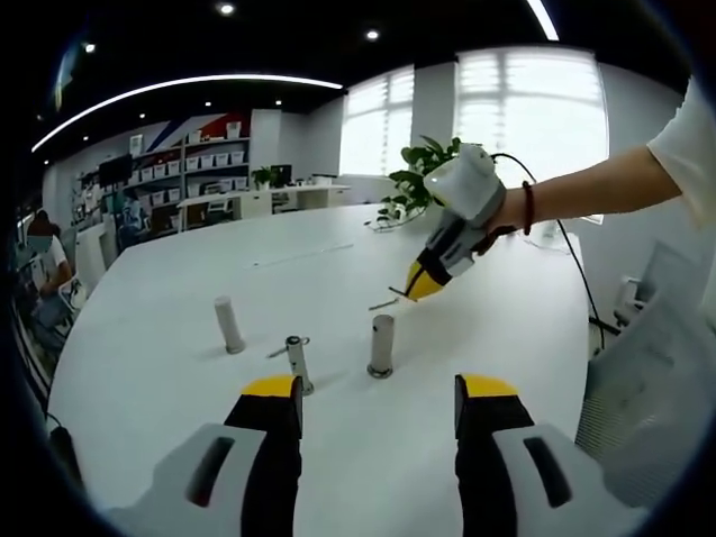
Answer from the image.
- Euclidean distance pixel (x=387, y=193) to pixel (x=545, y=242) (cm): 283.6
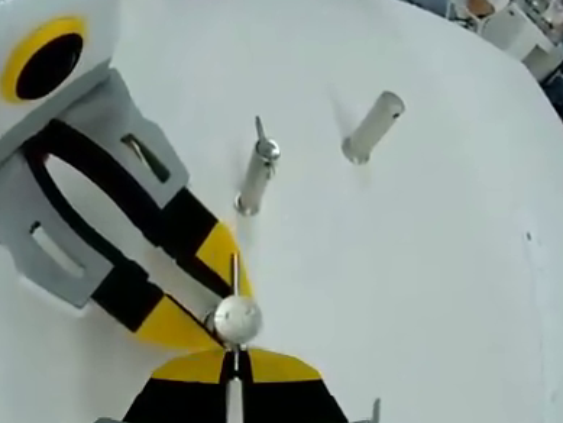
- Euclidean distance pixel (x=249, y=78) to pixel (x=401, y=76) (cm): 19.9
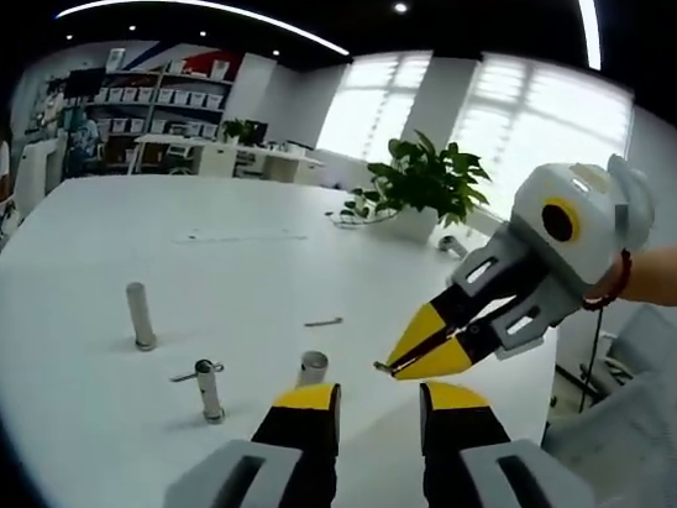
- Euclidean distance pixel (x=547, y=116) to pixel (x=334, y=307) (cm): 269.9
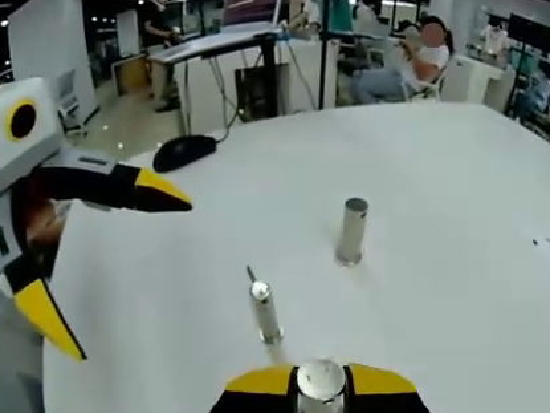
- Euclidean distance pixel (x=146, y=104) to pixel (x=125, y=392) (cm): 418.3
